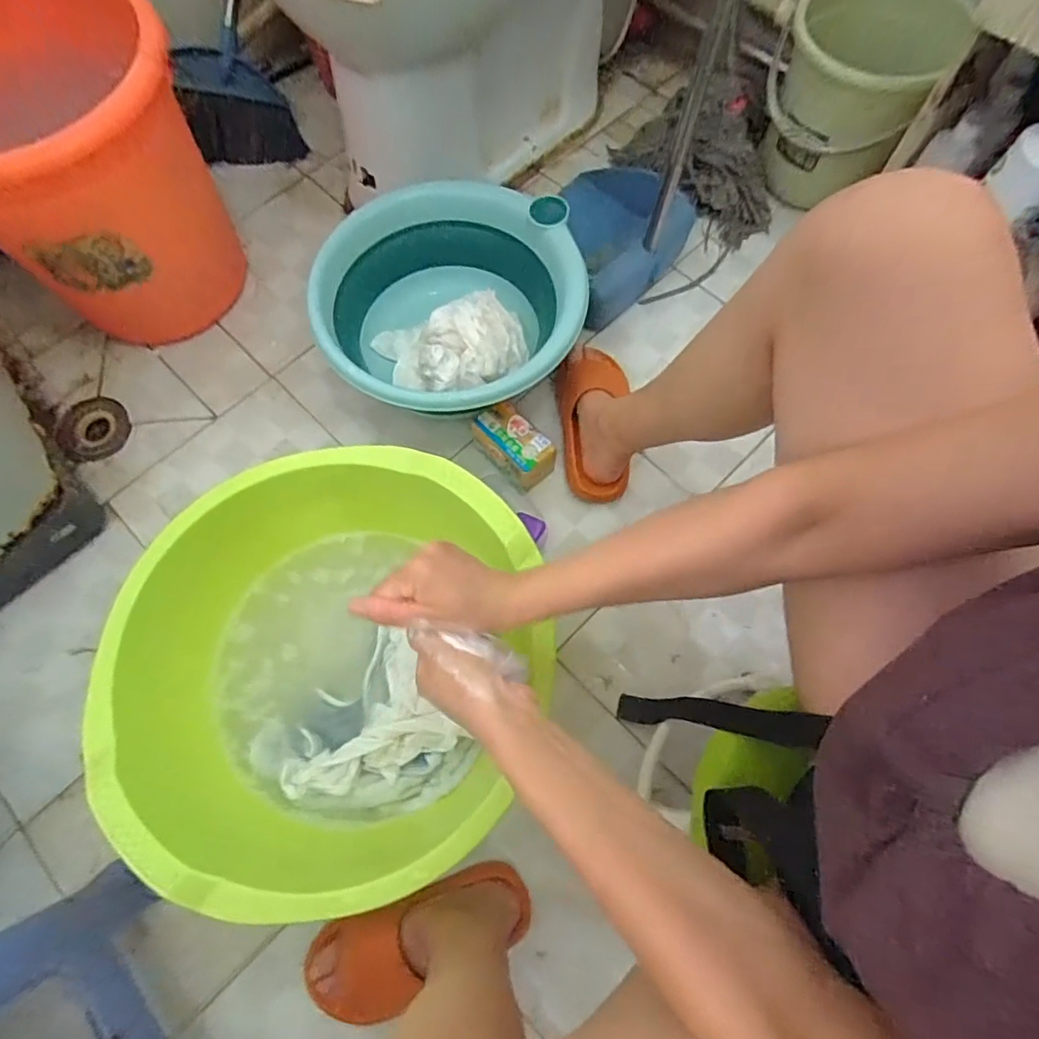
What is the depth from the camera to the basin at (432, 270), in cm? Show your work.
Edges: (305, 298), (589, 298)
True size across the line of sight ~ 40.5 cm
Size in the image = 589 - 305 = 284 px
Focal length ~ 540 px
Distance = focal length * true size / size in the image = 540 * 40.5 / 284 = 77.0 cm
